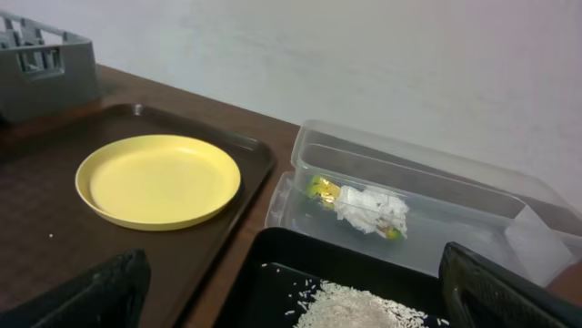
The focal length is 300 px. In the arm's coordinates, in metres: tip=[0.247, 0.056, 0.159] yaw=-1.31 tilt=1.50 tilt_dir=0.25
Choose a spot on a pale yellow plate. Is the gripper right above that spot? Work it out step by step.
Pale yellow plate: at (158, 181)
Spot straight below the gripper: below the image
Gap right in the image ≈ -0.141 m
Gap up in the image ≈ 0.247 m
Image right, in the arm's axes = (cos(yaw), sin(yaw)) = (cos(-1.31), sin(-1.31)) = (0.258, -0.966)
Image up, in the arm's axes = (-sin(yaw), cos(yaw)) = (0.966, 0.258)
Move = gap right * image right + gap up * image up = -0.141 * (0.258, -0.966) + 0.247 * (0.966, 0.258) = (0.202, 0.200) m
Target = tip + move = (0.247, 0.056) + (0.202, 0.200) = (0.449, 0.256) m
Distance to move = sqrt(0.202^2 + 0.200^2) = 0.284 m
Lined up (within 0.02 m)? 0.284 >= 0.02, so no
